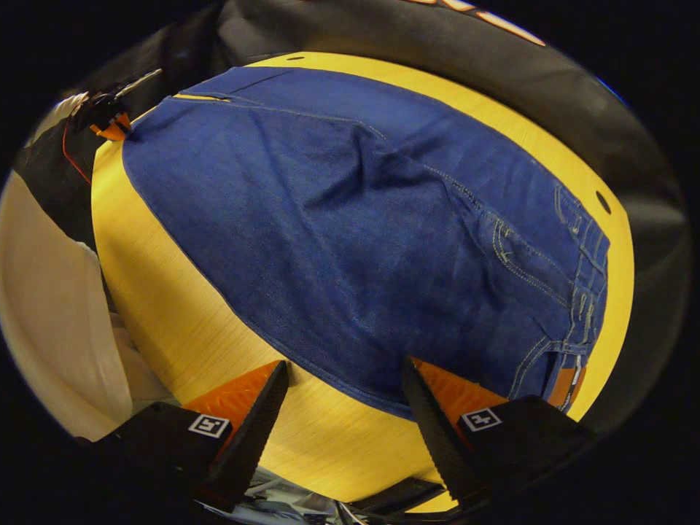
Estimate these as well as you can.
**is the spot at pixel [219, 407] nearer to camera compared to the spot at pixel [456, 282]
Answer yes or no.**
yes

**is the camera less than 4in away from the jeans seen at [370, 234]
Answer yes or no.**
no

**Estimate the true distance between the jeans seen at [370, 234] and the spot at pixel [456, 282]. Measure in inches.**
~3.0in

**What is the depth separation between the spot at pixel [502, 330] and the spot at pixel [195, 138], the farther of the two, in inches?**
~2.0in

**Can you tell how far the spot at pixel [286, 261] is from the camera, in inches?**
~6.4in

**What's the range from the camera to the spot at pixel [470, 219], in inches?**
~7.0in

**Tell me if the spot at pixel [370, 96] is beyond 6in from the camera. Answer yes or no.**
yes

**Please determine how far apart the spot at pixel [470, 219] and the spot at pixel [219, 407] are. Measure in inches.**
~8.8in

